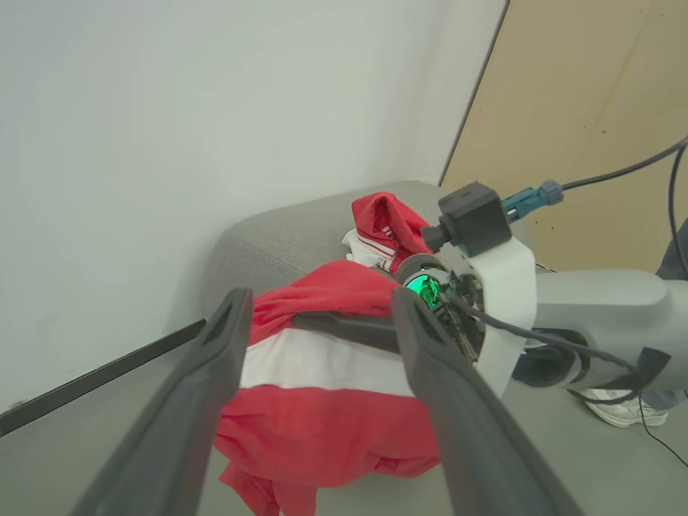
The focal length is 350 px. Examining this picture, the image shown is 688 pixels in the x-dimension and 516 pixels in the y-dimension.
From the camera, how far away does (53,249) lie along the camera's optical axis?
0.47m

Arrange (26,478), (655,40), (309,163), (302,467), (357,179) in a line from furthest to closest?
(655,40)
(357,179)
(309,163)
(26,478)
(302,467)

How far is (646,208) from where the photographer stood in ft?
4.97

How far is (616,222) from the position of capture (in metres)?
1.59

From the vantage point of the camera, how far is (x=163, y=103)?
509 mm

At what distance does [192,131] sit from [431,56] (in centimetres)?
94.6

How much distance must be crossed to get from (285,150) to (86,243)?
0.44 metres

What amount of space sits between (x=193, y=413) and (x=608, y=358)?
237 millimetres

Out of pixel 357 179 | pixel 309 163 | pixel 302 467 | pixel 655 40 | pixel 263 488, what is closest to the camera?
pixel 302 467

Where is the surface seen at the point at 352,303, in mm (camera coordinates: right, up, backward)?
(5, -29, -227)

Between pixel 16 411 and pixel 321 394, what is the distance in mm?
619

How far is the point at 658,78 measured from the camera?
1374 millimetres

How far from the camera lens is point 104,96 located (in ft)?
1.44

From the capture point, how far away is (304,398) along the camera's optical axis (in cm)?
21.9

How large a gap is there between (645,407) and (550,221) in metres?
1.00

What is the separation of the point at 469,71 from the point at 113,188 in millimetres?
1547

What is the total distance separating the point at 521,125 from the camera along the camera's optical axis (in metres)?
1.67

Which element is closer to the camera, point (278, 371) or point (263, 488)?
point (278, 371)

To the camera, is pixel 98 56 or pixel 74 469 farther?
pixel 74 469

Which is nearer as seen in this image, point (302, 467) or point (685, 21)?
point (302, 467)

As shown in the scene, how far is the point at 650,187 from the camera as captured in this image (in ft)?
4.89

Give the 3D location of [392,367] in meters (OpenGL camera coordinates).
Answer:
(0.031, -0.072, -0.234)

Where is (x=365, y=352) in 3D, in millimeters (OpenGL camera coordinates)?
(14, -63, -235)
